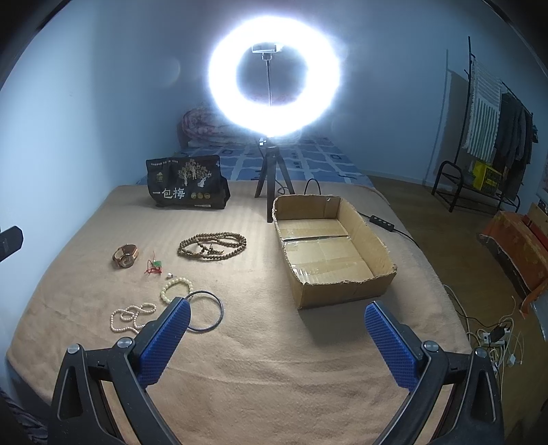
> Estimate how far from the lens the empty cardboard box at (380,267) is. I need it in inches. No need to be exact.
approximately 14in
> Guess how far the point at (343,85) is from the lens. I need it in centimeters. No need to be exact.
approximately 133cm
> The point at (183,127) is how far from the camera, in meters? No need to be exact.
approximately 1.06m
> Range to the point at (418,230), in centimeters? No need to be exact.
approximately 114cm
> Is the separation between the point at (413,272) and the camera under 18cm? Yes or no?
no
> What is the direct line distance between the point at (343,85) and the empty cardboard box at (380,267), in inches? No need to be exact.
approximately 66in
